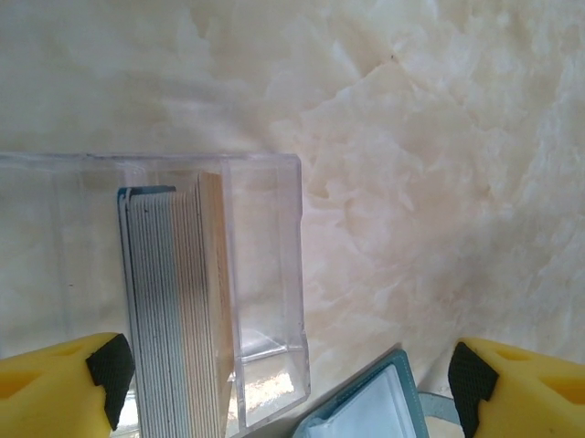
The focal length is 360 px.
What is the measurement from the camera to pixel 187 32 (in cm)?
16.0

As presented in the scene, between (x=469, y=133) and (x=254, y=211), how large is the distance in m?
0.179

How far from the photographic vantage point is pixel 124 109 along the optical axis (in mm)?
150

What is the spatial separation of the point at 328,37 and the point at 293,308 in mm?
150

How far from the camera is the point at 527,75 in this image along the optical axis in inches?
11.43

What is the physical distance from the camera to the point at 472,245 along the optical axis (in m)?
0.272

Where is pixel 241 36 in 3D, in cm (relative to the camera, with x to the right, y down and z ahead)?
(-2.2, -9.0, 17.2)

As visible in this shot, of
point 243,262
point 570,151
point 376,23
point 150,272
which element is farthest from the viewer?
point 570,151

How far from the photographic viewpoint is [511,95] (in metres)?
0.282

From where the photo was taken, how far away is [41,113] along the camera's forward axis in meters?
0.136

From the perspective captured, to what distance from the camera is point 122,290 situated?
155mm

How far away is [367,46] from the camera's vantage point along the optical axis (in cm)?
20.9

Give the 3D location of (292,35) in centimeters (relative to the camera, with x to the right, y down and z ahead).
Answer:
(0.3, -9.7, 18.5)

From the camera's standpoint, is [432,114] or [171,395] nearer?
[171,395]

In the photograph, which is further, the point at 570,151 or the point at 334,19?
the point at 570,151

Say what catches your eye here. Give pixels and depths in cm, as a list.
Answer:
- credit cards (174, 310): 9.9 cm

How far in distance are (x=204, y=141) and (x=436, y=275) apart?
0.607 ft
